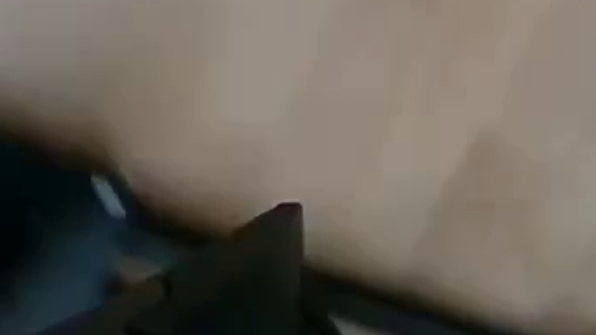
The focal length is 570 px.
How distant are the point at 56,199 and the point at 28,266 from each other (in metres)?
0.034

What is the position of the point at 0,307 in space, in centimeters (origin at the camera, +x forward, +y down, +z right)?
(26.8, 5.9, -12.5)

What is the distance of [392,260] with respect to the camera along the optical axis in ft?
1.010

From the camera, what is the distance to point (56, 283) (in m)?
0.288

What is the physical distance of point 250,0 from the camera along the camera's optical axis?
0.254 meters

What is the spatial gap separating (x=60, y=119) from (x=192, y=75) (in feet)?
0.221

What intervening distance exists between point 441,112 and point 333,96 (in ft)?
0.175

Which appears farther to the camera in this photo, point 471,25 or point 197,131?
point 197,131

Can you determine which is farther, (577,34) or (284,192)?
(284,192)

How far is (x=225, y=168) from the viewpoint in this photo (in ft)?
0.954

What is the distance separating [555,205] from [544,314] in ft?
0.241

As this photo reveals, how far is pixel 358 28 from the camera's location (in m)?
0.255

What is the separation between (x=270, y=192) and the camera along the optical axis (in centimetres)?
29.5

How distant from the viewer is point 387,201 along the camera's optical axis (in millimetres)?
292

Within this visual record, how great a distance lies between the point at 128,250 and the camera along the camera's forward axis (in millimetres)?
289

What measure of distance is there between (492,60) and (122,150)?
0.604ft

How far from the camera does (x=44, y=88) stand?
0.280 m

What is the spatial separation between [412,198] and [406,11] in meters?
0.097

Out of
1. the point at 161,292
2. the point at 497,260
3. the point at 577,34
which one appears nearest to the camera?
the point at 161,292

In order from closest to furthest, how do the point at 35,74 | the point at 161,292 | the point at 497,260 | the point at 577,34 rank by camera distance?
the point at 161,292 → the point at 577,34 → the point at 35,74 → the point at 497,260

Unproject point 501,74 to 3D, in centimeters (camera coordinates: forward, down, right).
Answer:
(25.8, -4.5, 9.8)

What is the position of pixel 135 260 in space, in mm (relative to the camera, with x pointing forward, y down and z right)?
(292, 44, -77)
